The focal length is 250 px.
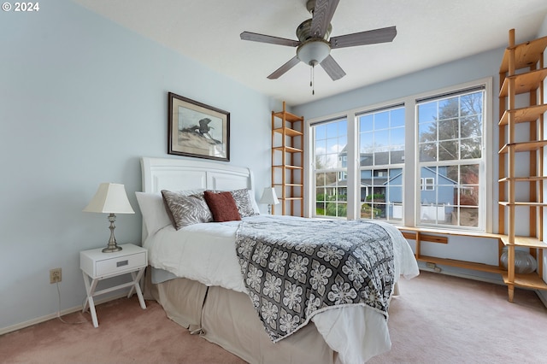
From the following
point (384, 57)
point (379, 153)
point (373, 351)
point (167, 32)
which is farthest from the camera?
point (379, 153)

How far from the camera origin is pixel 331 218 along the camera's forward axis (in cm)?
439

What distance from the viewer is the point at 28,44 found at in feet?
6.47

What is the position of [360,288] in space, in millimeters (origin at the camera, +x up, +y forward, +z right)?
(-527, 1216, 430)

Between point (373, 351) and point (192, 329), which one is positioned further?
point (192, 329)

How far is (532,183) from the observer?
2654 millimetres

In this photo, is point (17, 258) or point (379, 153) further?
point (379, 153)

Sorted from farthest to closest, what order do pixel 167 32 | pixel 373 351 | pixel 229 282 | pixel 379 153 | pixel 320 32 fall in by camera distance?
1. pixel 379 153
2. pixel 167 32
3. pixel 320 32
4. pixel 229 282
5. pixel 373 351

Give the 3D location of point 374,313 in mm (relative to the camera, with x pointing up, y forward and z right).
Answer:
(-658, 1231, 508)

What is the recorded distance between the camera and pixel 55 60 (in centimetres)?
210

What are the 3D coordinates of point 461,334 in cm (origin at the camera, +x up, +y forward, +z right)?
(-114, 183, 141)

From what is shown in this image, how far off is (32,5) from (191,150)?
5.88 ft

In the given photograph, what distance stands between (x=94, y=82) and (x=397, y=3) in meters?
2.85

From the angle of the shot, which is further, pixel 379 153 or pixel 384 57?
pixel 379 153

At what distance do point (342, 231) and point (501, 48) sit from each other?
3.10 metres

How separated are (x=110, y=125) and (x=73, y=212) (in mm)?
882

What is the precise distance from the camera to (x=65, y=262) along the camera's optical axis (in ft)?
6.97

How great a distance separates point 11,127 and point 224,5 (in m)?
1.98

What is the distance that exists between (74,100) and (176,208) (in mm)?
1312

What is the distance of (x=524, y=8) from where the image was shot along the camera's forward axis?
2215 mm

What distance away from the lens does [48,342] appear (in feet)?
5.67

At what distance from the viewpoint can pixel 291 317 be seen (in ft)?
4.24

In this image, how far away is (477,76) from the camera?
3029mm
